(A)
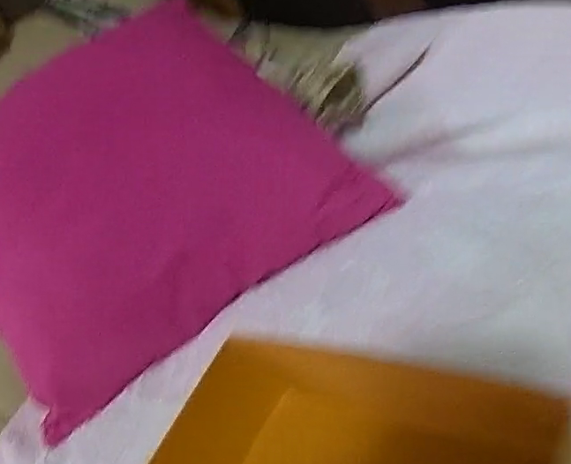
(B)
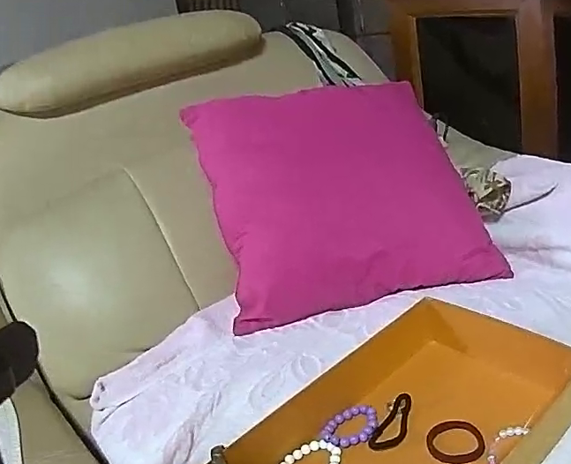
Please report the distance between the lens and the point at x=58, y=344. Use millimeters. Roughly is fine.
approx. 729mm
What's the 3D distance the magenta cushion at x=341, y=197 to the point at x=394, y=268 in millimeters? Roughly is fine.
approx. 121mm
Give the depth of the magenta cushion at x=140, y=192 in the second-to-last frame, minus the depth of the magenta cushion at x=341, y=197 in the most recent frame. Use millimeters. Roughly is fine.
-278mm
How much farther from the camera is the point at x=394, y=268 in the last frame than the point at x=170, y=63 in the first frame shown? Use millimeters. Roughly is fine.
181mm
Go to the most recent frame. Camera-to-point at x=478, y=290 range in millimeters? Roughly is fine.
approx. 714mm
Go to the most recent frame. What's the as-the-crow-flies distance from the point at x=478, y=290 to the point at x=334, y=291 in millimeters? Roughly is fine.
approx. 202mm
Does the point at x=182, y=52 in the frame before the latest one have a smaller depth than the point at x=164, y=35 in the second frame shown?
yes
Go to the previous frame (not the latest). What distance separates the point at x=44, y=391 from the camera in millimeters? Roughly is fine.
approx. 437mm
